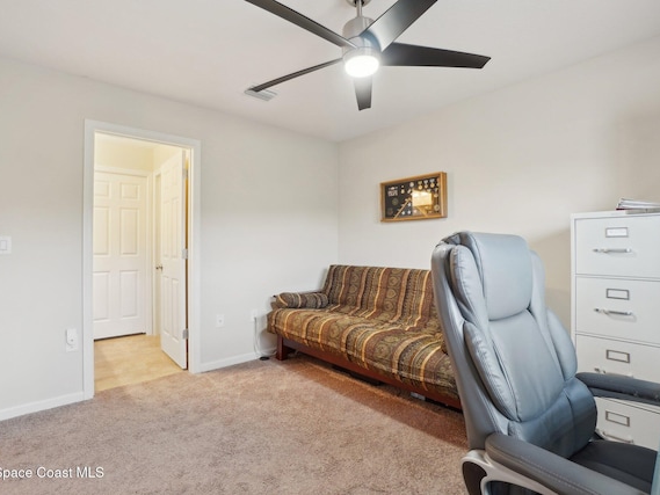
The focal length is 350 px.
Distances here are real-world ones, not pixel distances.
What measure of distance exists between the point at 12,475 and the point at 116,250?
2987 millimetres

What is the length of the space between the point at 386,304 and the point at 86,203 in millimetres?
2585

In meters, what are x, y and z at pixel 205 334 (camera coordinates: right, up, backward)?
(-1.13, -0.79, -3.14)

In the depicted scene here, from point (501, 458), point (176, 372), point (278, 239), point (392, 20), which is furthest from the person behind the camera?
point (278, 239)

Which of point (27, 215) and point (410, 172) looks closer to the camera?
point (27, 215)

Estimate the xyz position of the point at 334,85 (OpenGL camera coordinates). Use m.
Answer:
(0.03, 1.24, -2.68)

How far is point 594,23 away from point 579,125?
25.2 inches

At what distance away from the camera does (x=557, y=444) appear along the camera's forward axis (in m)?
1.12

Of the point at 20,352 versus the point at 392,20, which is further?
the point at 20,352

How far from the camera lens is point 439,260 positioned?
3.50ft

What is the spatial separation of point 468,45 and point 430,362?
1.94 metres

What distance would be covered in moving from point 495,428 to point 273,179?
310 centimetres

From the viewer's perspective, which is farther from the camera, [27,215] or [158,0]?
[27,215]

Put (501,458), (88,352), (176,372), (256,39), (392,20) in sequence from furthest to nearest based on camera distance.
1. (176,372)
2. (88,352)
3. (256,39)
4. (392,20)
5. (501,458)

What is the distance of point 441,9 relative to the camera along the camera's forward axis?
6.01ft

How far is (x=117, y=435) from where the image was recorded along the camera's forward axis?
2.05 meters

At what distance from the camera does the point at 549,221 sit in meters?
2.58

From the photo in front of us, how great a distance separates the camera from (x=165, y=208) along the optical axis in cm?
357

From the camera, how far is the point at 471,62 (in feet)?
5.76

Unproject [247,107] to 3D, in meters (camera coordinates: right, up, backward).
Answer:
(-0.74, 1.25, -3.11)

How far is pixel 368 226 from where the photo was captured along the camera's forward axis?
389 cm

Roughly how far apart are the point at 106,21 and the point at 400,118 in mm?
2482

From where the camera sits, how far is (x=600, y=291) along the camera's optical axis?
6.35 feet
